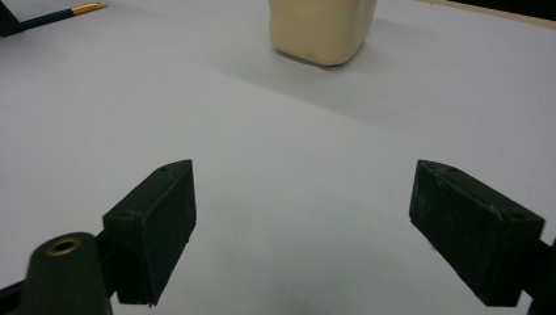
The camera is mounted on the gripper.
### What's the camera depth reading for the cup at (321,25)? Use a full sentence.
Judging by eye, the cup at (321,25) is 234 mm from the camera.

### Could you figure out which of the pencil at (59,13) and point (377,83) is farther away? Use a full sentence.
In terms of distance to the camera, between the pencil at (59,13) and point (377,83) the larger belongs to the pencil at (59,13).

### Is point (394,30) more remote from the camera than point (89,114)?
Yes

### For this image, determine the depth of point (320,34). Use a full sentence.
Relative to the camera, point (320,34) sits at a depth of 240 mm.

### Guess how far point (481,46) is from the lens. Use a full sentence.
From where the picture was taken, point (481,46) is about 294 mm away.

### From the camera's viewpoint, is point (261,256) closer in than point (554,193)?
Yes

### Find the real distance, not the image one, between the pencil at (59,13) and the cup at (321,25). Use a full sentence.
The segment joining the pencil at (59,13) and the cup at (321,25) has a length of 319 mm.

